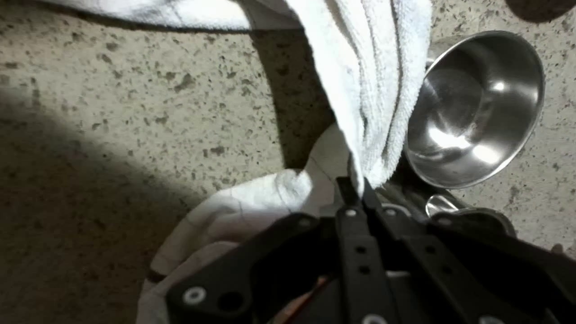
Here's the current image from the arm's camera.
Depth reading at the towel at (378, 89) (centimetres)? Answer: Approximately 18.1 cm.
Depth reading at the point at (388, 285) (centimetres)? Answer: Approximately 8.2 cm.
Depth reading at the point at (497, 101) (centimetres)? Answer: Approximately 26.7 cm.
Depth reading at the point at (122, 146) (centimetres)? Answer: Approximately 21.7 cm.
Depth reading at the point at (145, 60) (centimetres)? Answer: Approximately 20.1 cm.
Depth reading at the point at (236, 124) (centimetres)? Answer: Approximately 23.1 cm.
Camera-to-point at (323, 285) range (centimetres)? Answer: Approximately 9.3 cm.
